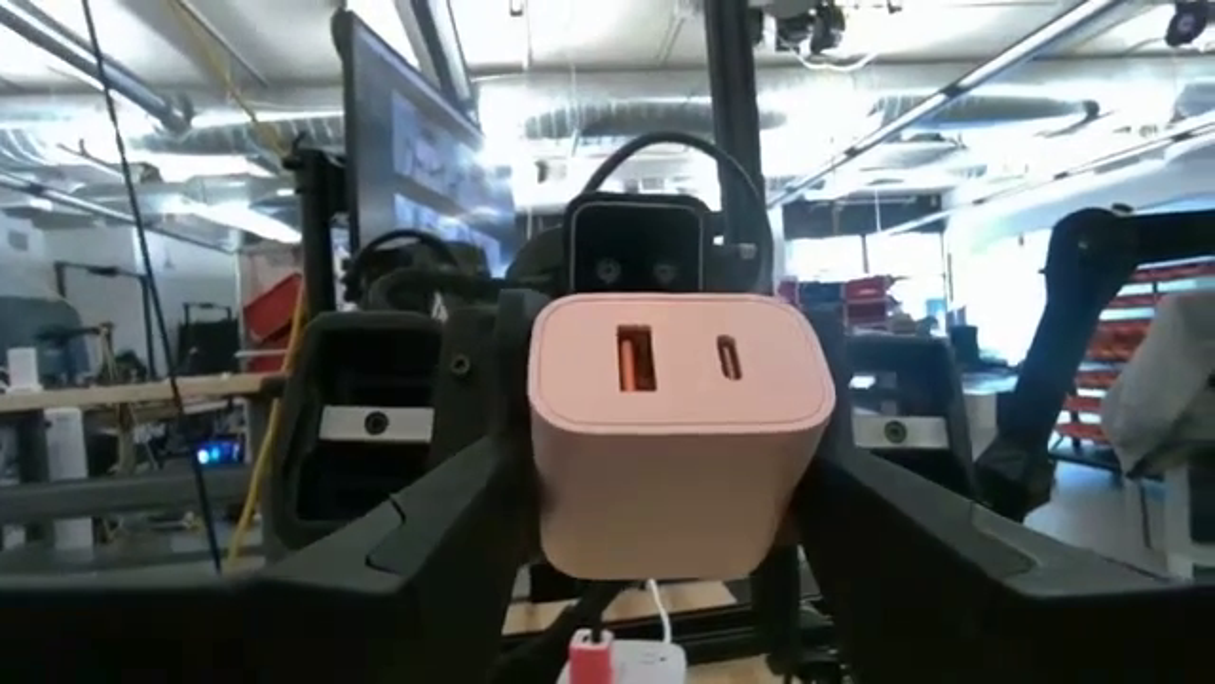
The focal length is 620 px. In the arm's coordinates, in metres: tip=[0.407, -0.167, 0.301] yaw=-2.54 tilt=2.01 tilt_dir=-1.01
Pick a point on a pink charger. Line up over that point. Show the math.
Pink charger: pixel (680, 390)
Spot straight below the gripper: (678, 551)
Offset right in the image: about 0.000 m
Offset up in the image: about -0.024 m, ignoring height (the point only appears above the landing spot because of the viewpoint)
Image right, in the arm's axes = (cos(yaw), sin(yaw)) = (cos(-2.54), sin(-2.54)) = (-0.824, -0.566)
Image up, in the arm's axes = (-sin(yaw), cos(yaw)) = (0.566, -0.824)
Move = offset right * image right + offset up * image up = 0.000 * (-0.824, -0.566) + (-0.024) * (0.566, -0.824) = (-0.014, 0.020) m
Goal = tip + move = (0.407, -0.167) + (-0.014, 0.020) = (0.393, -0.147) m
Length of the move = sqrt((-0.014)^2 + 0.020^2) = 0.024 m
Already lined up (within 0.02 m)? 0.024 >= 0.02, so no
